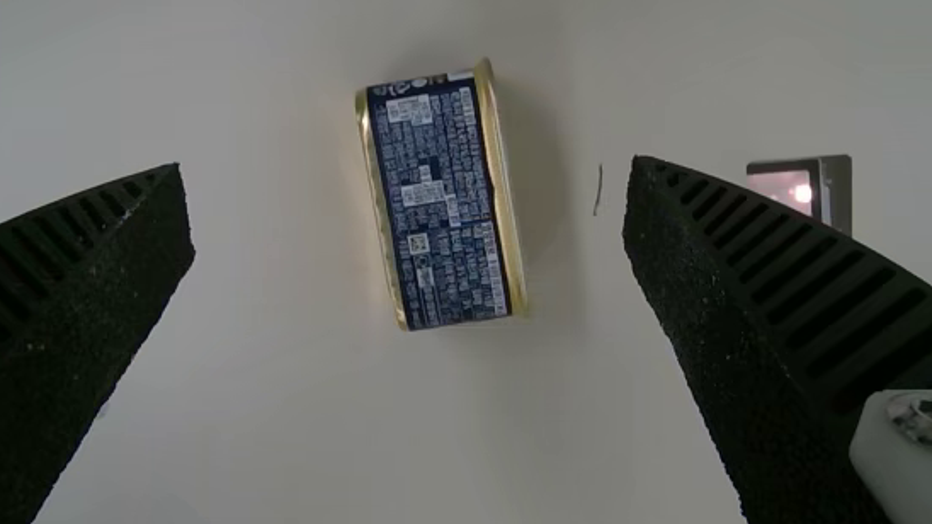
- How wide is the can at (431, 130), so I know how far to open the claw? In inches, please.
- The width of the can at (431, 130) is 1.9 in.
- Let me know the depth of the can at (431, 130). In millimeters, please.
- From where the picture was taken, the can at (431, 130) is about 236 mm away.
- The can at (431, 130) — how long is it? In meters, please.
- The longest measurement of the can at (431, 130) is around 0.090 m.
